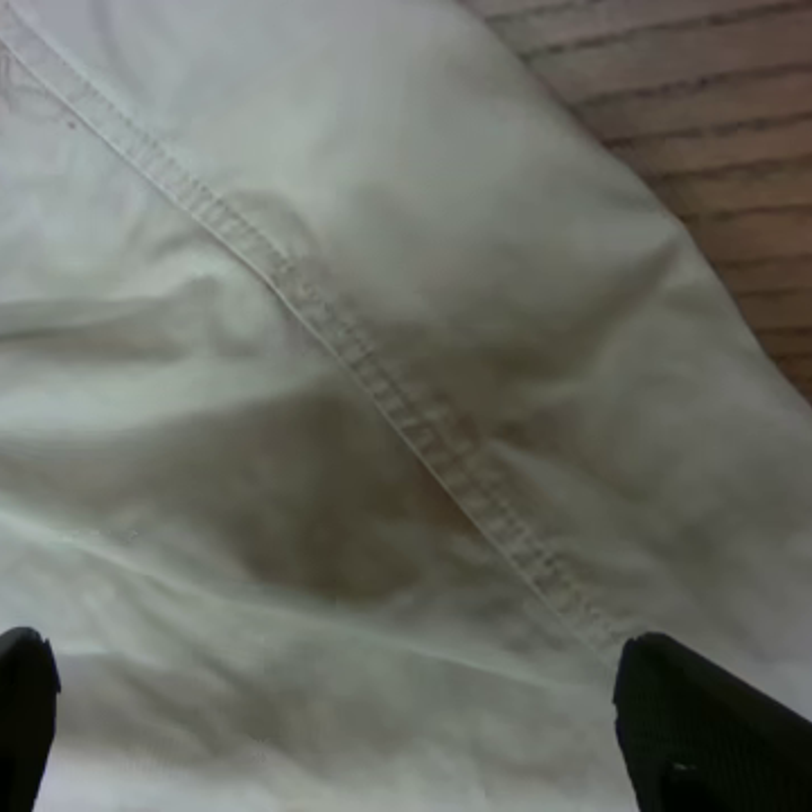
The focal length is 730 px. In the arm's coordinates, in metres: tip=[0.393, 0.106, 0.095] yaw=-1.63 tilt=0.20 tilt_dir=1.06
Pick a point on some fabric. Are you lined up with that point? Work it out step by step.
Fabric: at (177, 339)
Spot straight below the gripper: (406, 410)
Error right in the image ≈ -0.063 m
Error up in the image ≈ 0.014 m
Image right, in the arm's axes = (cos(yaw), sin(yaw)) = (cos(-1.63), sin(-1.63)) = (-0.059, -0.998)
Image up, in the arm's axes = (-sin(yaw), cos(yaw)) = (0.998, -0.059)
Move = error right × image right + error up × image up = -0.063 × (-0.059, -0.998) + 0.014 × (0.998, -0.059) = (0.018, 0.062) m
Target = tip + move = (0.393, 0.106) + (0.018, 0.062) = (0.411, 0.168) m
Length of the move = √(0.018² + 0.062²) = 0.065 m
Lined up (within 0.02 m)? 0.065 ≥ 0.02, so no
